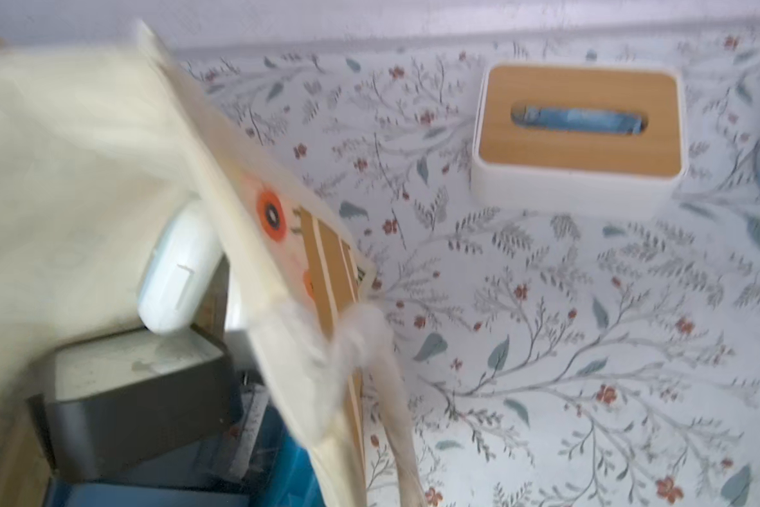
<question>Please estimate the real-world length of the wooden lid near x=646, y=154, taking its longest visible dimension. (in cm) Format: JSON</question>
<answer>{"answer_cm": 16.9}</answer>
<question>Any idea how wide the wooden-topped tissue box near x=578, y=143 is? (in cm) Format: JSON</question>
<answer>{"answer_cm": 17.8}</answer>
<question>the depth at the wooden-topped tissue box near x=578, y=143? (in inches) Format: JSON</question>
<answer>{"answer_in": 15.0}</answer>
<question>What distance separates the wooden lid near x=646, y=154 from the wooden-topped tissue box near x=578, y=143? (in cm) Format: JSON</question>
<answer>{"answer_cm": 5.6}</answer>
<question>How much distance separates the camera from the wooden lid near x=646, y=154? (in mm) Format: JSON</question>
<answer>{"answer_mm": 369}</answer>
